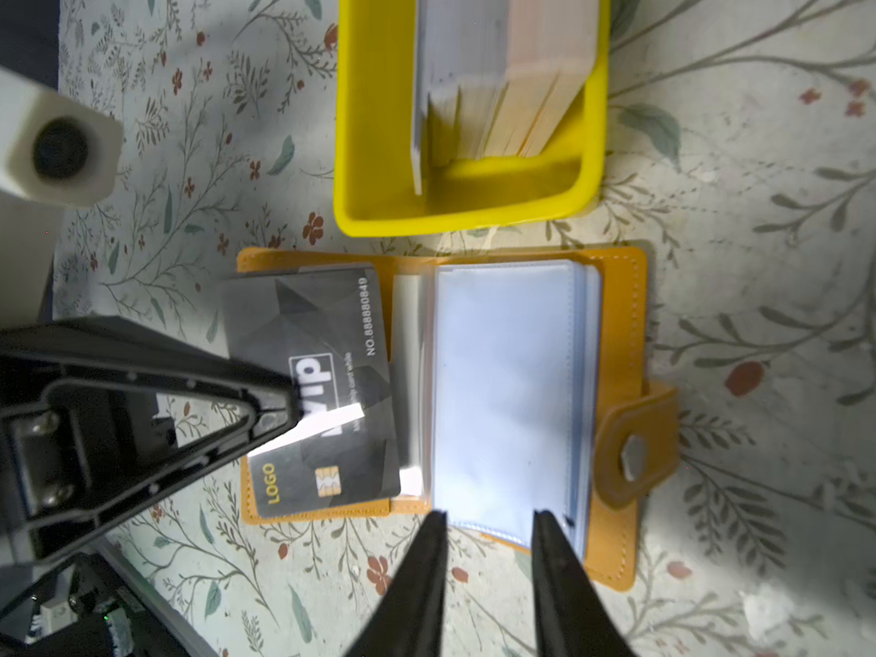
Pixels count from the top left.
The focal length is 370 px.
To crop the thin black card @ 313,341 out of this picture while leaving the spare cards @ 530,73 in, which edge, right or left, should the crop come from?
left

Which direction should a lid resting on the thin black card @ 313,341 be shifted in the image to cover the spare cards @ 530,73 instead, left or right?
right

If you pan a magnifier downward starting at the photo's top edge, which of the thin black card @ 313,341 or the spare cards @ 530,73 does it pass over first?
the spare cards

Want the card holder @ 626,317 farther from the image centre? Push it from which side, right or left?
left

